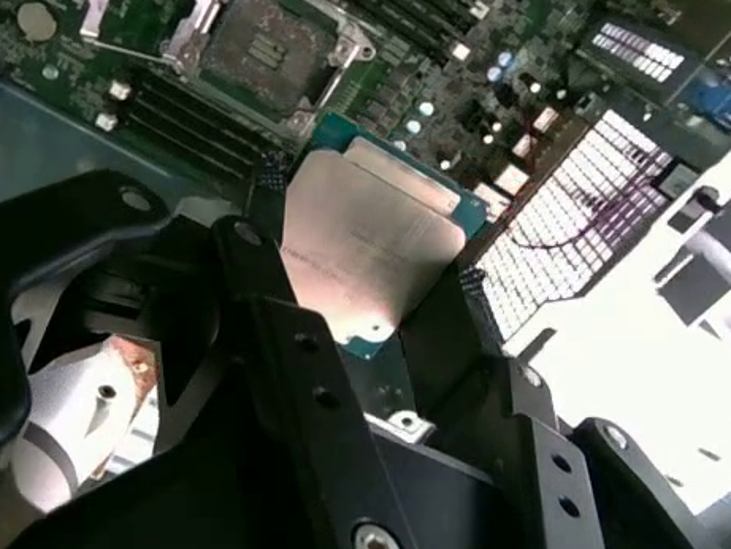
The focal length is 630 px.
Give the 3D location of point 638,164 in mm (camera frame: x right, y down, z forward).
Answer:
(120, -49, 289)

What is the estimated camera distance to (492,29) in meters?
0.347

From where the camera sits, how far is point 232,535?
6.4cm

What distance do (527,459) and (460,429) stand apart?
28mm

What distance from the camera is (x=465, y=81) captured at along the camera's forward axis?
14.21 inches

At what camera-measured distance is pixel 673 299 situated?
0.450 m

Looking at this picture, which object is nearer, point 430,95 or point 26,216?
point 26,216

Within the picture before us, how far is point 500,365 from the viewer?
0.399 feet

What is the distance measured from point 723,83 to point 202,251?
23.3cm

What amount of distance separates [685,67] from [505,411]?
217 mm

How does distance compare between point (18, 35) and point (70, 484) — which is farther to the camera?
point (70, 484)

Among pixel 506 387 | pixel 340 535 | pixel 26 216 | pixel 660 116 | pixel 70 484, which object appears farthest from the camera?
pixel 70 484

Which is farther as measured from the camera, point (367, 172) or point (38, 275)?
point (367, 172)

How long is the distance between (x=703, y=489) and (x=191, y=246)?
616 mm

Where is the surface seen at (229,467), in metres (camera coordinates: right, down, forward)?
(-0.016, 0.022, 0.071)

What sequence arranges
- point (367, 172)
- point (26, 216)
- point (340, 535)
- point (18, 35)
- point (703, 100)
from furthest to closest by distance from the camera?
1. point (18, 35)
2. point (703, 100)
3. point (367, 172)
4. point (26, 216)
5. point (340, 535)

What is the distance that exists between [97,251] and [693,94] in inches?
9.80

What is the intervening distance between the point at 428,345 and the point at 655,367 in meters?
0.423

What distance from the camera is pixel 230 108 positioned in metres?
0.358

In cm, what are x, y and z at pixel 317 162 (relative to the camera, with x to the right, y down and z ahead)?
(-1.0, -2.4, 13.4)

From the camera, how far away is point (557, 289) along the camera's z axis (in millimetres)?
284

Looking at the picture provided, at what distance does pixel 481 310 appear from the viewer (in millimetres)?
140

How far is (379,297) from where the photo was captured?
0.502 ft
